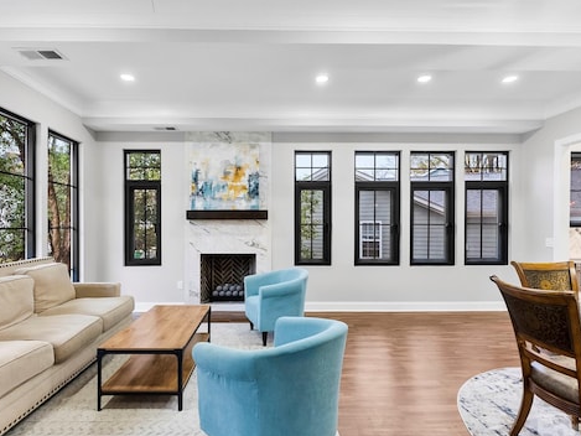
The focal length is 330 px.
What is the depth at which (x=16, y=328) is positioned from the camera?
8.16 feet

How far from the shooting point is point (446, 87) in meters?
4.17

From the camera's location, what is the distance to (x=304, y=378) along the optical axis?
1564 mm

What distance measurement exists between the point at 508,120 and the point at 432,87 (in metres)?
1.60

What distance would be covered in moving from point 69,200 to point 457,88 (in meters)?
5.24

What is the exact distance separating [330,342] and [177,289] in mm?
3983

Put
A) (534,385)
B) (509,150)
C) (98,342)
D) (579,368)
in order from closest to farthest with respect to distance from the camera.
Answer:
(579,368) < (534,385) < (98,342) < (509,150)

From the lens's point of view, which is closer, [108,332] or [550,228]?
[108,332]

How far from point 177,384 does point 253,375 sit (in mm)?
1142

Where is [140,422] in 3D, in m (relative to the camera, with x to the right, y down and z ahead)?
(-1.01, 1.38, 2.15)

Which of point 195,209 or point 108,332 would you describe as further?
point 195,209

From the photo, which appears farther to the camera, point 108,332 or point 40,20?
point 108,332

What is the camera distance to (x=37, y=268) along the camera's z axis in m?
3.19

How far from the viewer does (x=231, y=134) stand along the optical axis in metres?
5.10

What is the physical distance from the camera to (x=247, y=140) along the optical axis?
201 inches

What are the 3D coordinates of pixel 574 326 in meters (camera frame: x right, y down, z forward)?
(1.33, 0.52, 1.66)

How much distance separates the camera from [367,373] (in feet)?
10.0

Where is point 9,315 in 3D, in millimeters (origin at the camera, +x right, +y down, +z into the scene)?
(-2313, 799, 2571)

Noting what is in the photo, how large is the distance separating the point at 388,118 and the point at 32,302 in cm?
477

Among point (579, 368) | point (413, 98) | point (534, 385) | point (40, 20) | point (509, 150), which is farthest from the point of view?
point (509, 150)

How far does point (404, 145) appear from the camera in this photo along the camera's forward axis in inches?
209

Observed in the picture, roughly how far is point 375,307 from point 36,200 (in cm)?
477

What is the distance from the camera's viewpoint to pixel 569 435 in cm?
224
